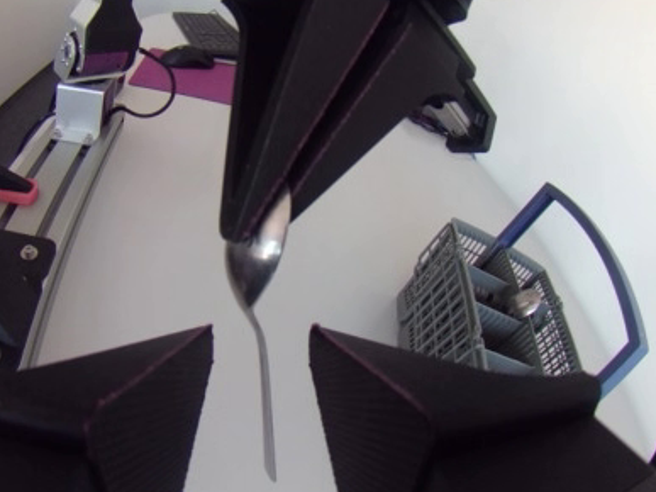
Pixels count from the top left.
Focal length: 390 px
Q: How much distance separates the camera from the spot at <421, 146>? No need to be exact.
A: approx. 91 centimeters
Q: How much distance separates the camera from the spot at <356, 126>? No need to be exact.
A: approx. 10 centimeters
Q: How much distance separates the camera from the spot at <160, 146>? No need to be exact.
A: approx. 47 centimeters
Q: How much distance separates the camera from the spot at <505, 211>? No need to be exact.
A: approx. 85 centimeters
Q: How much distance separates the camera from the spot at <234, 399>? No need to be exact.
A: approx. 28 centimeters
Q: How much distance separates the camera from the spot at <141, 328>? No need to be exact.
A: approx. 28 centimeters
